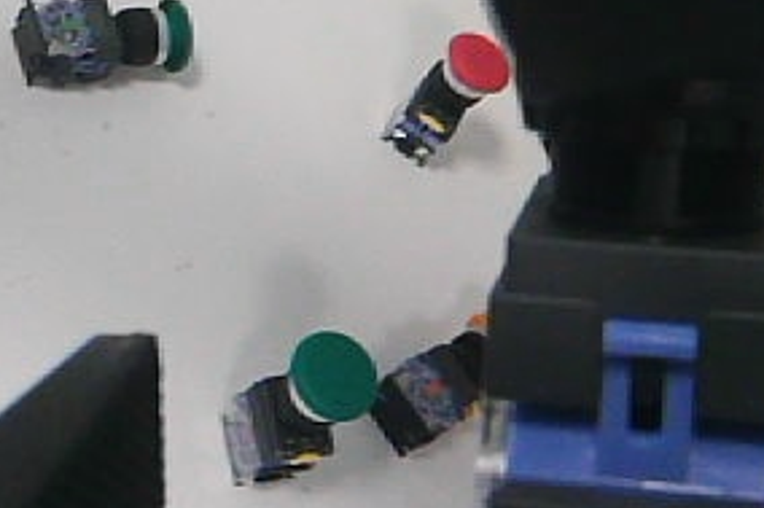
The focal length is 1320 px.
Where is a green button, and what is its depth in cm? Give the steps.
Location: (329, 364)
Edge pixels: (299, 342), (368, 411)
Apparent span = sqrt((368 - 299)**2 + (411 - 342)**2) = 98 px
Physical span ~ 3.9 cm
Distance from the camera = focal length * physical span / apparent span = 1320 * 3.9 / 98 = 52.5 cm
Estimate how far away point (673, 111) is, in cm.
11.7
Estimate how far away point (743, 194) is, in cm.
12.2
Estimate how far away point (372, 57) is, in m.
0.77
